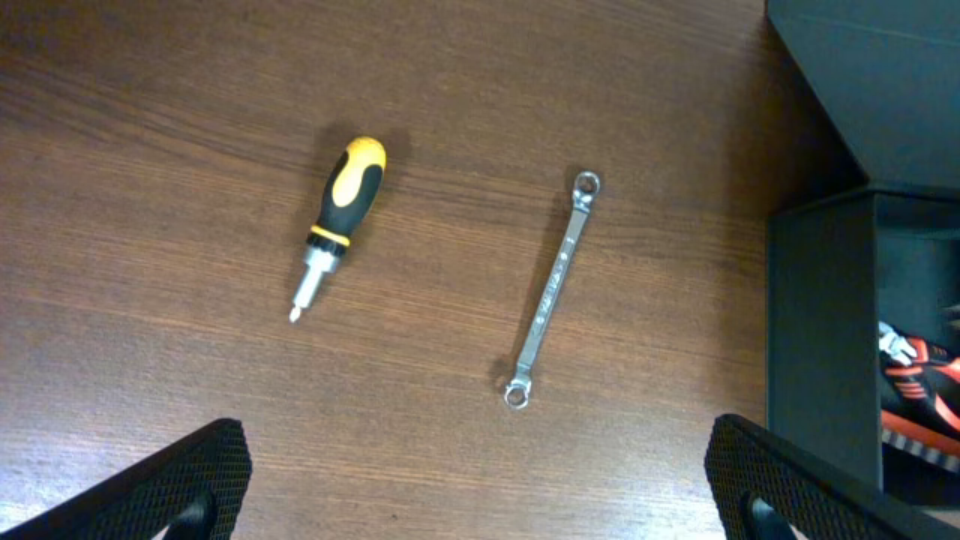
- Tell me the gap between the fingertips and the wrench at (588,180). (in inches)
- About 10.9in.
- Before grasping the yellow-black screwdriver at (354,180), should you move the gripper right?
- No.
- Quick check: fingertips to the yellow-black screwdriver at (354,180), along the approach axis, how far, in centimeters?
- About 21.0cm.
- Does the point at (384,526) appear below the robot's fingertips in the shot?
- Yes.
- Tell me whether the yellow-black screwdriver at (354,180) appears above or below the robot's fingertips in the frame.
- Above.
